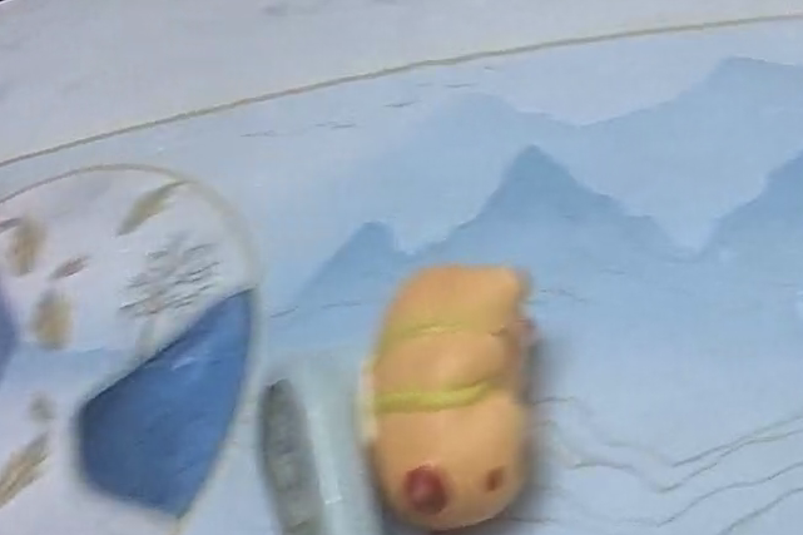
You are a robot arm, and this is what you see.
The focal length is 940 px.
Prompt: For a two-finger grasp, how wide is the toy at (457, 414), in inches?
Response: 2 inches

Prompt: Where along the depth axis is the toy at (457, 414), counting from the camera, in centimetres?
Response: 25 centimetres

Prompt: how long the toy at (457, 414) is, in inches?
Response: 3 inches

